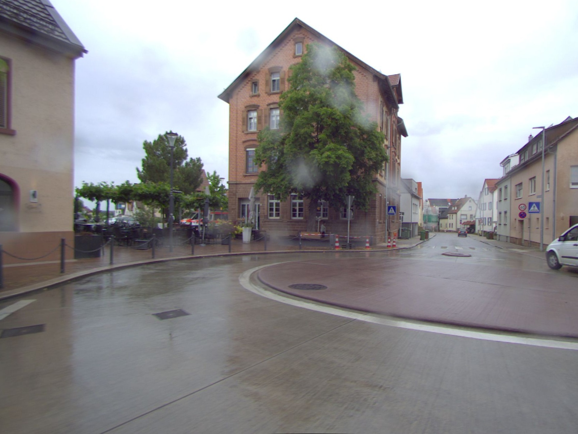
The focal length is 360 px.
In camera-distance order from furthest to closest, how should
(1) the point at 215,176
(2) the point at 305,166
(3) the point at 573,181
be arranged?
(1) the point at 215,176 → (3) the point at 573,181 → (2) the point at 305,166

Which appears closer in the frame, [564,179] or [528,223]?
[564,179]

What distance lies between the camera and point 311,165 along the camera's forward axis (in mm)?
19977

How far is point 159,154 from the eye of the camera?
4654 centimetres

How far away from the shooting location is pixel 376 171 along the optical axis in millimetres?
28348

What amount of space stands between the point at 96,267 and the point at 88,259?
1565mm

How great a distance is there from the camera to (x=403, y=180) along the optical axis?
49.6 m

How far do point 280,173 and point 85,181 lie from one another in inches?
435

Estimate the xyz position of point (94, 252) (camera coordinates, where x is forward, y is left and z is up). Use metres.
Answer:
(12.96, 6.77, -1.20)

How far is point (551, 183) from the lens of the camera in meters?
22.5

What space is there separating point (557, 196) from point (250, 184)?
21251 millimetres

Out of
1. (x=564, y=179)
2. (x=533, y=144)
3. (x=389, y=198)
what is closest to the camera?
(x=564, y=179)

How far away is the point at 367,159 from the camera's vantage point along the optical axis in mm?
25722

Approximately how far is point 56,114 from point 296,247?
10959 mm

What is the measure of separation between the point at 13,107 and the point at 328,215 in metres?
21.0

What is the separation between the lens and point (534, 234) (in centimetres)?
2668

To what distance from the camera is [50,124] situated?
11705 mm

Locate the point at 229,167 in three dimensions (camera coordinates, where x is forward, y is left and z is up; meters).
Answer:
(32.02, 5.17, 4.23)

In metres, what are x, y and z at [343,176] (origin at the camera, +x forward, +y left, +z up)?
(20.77, -3.19, 2.29)

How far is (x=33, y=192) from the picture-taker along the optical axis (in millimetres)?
11326

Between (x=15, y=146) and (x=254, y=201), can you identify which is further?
(x=254, y=201)

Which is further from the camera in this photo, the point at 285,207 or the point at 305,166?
the point at 285,207

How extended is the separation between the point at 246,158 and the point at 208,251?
17.8 meters
